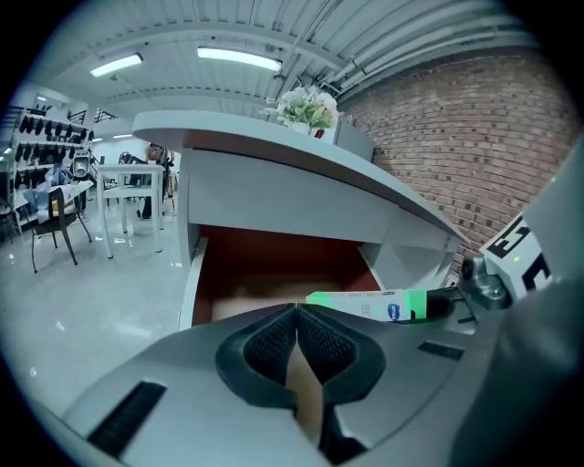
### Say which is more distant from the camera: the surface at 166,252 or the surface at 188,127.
the surface at 166,252

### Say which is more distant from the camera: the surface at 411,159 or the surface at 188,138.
the surface at 411,159

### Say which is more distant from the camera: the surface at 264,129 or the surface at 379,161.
the surface at 379,161

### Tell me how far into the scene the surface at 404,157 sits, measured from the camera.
37.7 inches

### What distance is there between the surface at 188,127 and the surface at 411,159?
59.3 inches

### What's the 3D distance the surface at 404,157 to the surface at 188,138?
60.5 inches

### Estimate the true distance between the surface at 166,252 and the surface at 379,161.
93.3 inches

